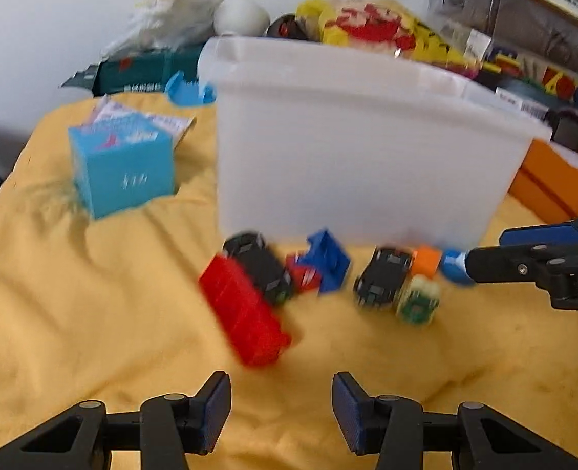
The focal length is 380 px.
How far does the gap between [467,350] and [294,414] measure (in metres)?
0.130

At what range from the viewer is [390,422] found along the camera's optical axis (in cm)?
8.3

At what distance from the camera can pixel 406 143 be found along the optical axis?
0.251m

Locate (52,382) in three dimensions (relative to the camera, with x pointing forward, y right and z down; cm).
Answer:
(16.5, -12.8, 7.5)

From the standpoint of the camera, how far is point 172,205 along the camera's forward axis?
323 mm

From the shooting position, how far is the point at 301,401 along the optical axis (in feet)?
0.614

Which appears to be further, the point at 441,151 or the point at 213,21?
the point at 213,21

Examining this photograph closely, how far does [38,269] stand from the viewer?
0.737ft

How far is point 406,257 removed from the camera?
0.281 metres

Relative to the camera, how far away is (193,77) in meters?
0.539

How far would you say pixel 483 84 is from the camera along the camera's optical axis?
533mm

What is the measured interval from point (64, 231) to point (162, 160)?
0.104m

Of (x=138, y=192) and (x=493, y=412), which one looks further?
(x=138, y=192)

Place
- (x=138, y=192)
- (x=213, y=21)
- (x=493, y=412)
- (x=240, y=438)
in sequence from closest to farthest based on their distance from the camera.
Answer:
1. (x=493, y=412)
2. (x=240, y=438)
3. (x=138, y=192)
4. (x=213, y=21)

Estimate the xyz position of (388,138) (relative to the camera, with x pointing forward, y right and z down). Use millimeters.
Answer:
(247, 66, -67)

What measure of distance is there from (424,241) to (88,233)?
27.6 cm

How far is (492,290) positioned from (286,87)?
0.740 ft

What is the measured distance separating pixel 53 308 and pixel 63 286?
20 mm

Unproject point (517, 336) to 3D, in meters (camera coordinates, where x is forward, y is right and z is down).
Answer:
(0.243, 0.173, 0.069)

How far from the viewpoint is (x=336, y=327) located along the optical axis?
0.235 metres

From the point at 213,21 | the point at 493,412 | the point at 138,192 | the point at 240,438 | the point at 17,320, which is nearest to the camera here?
the point at 493,412

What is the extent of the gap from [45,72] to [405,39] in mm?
684

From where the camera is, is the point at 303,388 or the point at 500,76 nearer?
the point at 303,388
